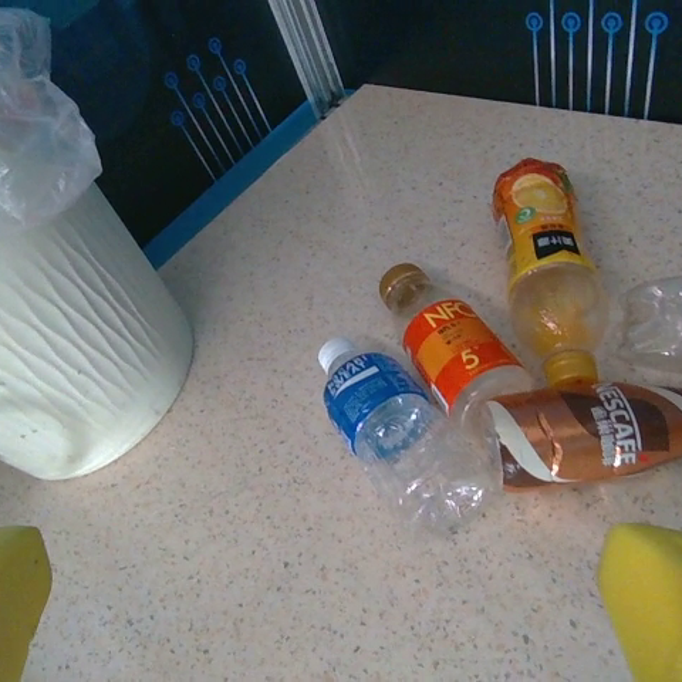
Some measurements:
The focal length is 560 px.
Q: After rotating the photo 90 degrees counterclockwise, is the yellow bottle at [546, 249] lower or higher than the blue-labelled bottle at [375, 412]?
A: higher
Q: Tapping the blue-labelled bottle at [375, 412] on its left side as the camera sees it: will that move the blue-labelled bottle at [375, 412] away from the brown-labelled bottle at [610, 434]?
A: no
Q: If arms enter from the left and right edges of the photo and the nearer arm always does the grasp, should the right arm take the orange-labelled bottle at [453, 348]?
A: yes
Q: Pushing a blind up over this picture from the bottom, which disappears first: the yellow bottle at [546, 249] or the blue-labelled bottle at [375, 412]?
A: the blue-labelled bottle
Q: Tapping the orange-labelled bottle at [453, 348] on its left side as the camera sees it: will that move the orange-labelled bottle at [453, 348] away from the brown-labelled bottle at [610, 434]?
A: no
